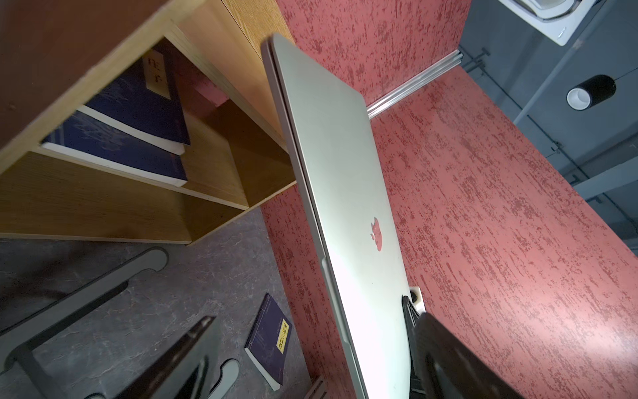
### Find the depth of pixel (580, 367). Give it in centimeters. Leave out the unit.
56.5

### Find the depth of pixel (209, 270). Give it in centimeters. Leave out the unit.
52.6

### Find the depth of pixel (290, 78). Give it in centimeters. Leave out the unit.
14.0

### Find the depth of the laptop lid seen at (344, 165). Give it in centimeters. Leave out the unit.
19.1

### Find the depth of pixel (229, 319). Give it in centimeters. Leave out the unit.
51.3

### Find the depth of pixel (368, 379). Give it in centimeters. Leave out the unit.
16.3

